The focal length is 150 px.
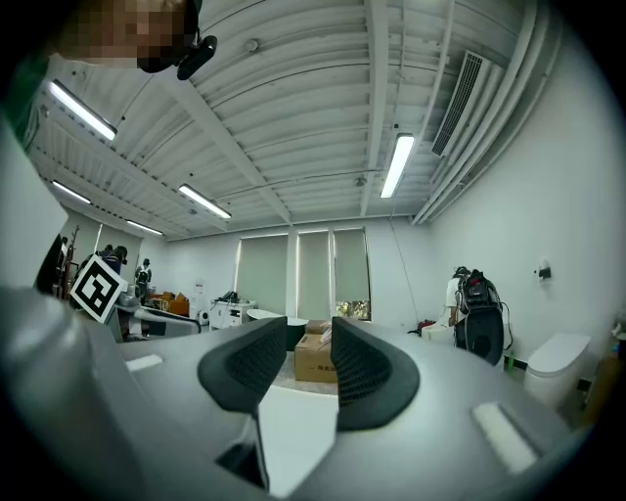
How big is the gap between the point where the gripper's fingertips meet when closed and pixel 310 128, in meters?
2.139

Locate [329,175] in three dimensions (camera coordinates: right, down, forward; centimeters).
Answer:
(31.2, -115.0, 234.6)

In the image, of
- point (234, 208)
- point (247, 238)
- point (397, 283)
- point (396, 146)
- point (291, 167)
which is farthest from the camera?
point (247, 238)

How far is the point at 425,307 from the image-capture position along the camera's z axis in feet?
8.262

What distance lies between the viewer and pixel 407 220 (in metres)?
3.240

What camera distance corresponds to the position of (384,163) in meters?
2.057

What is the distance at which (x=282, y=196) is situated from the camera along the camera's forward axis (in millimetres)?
3025

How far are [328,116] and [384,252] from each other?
9.313 feet

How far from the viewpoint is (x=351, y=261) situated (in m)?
3.352

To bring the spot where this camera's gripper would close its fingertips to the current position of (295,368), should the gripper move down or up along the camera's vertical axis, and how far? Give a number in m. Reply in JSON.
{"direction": "down", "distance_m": 1.483}

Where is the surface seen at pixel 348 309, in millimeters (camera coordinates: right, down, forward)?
(835, 1432, 3036)

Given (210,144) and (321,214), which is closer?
(210,144)

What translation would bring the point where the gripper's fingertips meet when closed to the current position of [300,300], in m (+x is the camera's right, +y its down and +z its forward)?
(-0.223, 1.283, 3.259)

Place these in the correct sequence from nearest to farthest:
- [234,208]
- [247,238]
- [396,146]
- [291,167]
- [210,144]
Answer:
[396,146] < [210,144] < [291,167] < [234,208] < [247,238]

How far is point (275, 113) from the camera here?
1.369 meters

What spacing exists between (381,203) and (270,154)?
254.4 centimetres

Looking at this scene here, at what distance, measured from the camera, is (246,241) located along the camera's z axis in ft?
13.806

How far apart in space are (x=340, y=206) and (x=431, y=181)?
6.577 ft

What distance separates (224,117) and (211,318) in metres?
4.237

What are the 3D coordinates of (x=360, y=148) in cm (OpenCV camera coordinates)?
(72.4, -139.3, 187.5)

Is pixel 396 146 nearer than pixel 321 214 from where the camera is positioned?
Yes

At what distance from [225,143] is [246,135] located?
307 millimetres

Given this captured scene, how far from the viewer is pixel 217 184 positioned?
2504mm

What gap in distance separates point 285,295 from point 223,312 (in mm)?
1637

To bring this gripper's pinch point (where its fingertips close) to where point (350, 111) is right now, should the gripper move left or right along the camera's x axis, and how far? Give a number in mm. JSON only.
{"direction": "right", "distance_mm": 472}

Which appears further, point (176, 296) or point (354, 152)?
point (176, 296)

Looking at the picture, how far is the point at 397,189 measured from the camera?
8.629ft
